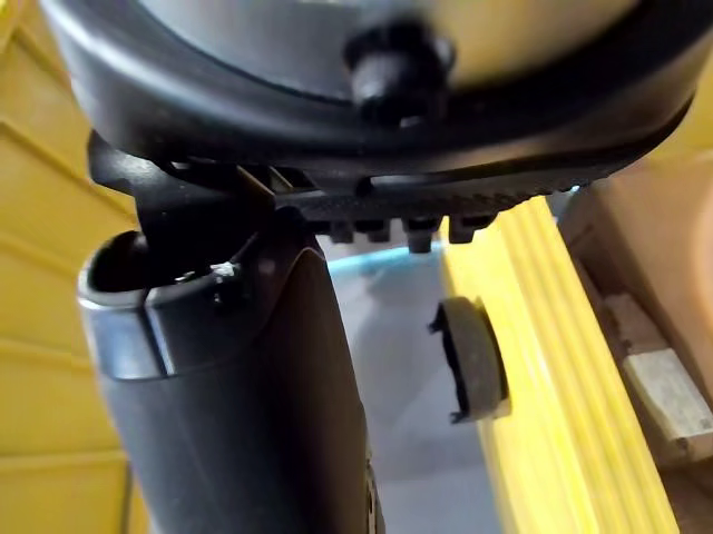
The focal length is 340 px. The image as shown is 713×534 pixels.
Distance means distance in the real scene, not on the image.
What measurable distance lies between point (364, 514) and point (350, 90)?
3.78 inches

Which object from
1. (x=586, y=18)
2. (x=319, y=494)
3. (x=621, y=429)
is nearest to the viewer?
(x=586, y=18)

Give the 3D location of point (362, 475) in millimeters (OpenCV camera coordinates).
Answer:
(0, 52, 86)

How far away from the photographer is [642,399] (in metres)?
0.315

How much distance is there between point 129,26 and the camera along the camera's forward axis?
0.047m

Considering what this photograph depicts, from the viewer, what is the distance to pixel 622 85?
0.166 feet

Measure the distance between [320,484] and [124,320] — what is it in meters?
0.048

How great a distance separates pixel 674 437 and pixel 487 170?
1.277 feet

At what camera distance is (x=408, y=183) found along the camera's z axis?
0.221 feet

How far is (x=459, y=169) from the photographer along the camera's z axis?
6.3cm

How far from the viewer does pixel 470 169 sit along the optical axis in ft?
0.205

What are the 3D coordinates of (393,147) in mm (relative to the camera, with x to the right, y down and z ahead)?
(5, -20, 54)

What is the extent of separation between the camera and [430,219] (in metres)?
0.085

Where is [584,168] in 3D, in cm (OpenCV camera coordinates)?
(4.0, -1.9, 6.1)

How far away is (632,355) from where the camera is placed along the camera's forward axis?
332mm

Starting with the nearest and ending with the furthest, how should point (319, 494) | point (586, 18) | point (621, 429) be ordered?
point (586, 18) < point (319, 494) < point (621, 429)

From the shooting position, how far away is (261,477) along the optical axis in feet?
0.195

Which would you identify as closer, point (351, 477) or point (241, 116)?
point (241, 116)

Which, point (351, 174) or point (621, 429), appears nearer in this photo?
point (351, 174)

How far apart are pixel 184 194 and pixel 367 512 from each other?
8.8 cm

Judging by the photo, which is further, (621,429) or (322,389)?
(621,429)

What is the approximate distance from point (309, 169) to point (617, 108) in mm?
51

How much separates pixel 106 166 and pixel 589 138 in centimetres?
9.1
